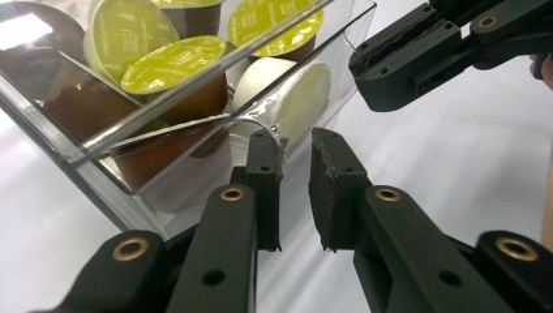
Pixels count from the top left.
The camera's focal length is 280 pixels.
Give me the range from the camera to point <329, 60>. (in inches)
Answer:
5.1 inches
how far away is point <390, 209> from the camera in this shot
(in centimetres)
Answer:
6.4 centimetres
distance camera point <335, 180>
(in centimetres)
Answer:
7.6 centimetres
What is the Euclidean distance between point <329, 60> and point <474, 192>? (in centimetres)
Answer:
15.3 centimetres
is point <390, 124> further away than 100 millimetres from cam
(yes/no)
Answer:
yes
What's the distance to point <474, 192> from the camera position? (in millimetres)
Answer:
199 millimetres
